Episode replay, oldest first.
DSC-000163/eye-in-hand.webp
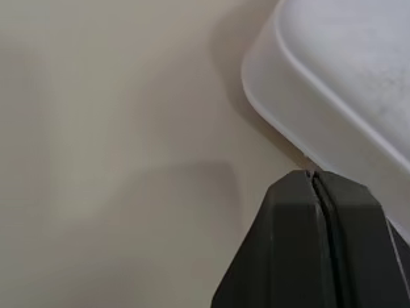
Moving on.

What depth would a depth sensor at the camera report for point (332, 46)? The camera is separated from point (332, 46) by 0.115 m.
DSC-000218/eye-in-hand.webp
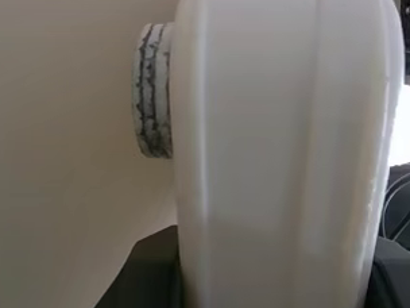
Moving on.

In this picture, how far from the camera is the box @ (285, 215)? The box @ (285, 215) has a depth from the camera of 0.063 m.
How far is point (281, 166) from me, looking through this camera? The distance between the camera and point (281, 166) comes out to 0.062 m.
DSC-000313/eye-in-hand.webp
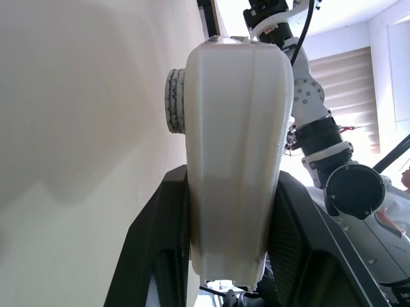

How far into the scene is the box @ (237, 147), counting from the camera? In this image, the depth of the box @ (237, 147) is roughly 0.064 m.
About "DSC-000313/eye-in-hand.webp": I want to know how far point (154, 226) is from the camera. From the lens, point (154, 226) is about 0.061 m away.
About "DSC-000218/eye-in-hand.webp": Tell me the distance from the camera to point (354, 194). Relative to the camera, point (354, 194) sits at a depth of 0.062 m.
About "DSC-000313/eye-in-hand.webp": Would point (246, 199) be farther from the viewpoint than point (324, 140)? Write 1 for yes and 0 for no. 0
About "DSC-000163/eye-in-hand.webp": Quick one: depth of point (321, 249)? Point (321, 249) appears at a camera distance of 0.066 m.
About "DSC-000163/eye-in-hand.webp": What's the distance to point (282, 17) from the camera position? The camera depth at point (282, 17) is 0.118 m.
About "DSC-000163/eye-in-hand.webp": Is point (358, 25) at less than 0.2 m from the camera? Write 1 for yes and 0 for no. 1
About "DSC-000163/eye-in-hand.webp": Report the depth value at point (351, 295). Point (351, 295) sits 0.059 m from the camera.
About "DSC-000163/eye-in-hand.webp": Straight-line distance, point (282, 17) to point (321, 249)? The direct distance between point (282, 17) and point (321, 249) works out to 0.068 m.
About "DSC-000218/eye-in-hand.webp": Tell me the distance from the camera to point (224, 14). Along the camera's viewing axis, point (224, 14) is 0.062 m out.
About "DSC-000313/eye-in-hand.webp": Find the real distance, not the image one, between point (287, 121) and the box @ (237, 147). The real-world distance between point (287, 121) and the box @ (237, 147) is approximately 0.014 m.
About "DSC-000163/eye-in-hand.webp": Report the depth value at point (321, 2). The camera sees point (321, 2) at a depth of 0.120 m.
